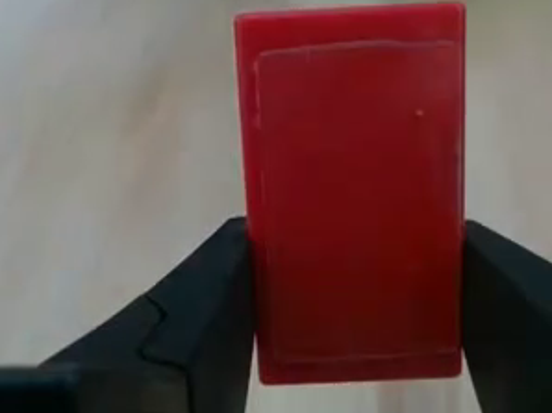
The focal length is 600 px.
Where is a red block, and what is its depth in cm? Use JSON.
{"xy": [352, 73], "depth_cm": 8.9}
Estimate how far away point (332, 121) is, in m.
0.091
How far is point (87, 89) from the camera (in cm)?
26.2
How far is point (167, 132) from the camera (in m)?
0.239
